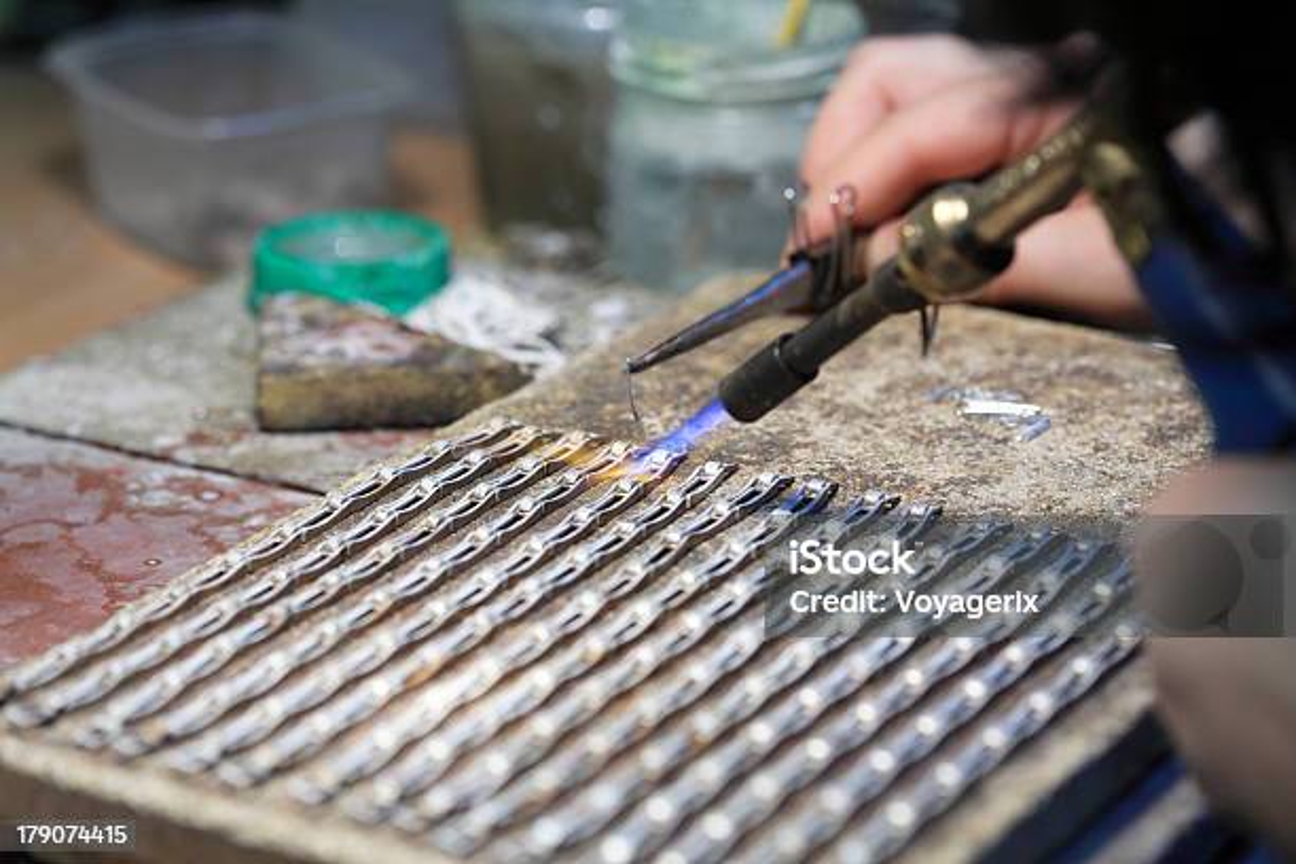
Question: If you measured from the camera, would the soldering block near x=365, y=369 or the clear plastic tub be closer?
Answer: The soldering block

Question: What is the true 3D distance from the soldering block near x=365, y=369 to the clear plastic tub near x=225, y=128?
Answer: About 28.8 cm

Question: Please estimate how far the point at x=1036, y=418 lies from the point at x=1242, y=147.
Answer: About 16.4 cm

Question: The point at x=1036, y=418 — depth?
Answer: About 66.5 cm

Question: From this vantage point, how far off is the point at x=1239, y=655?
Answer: About 51.6 cm

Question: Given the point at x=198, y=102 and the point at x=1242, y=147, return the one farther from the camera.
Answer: The point at x=198, y=102

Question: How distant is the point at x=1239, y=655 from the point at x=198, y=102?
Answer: About 66.5 cm

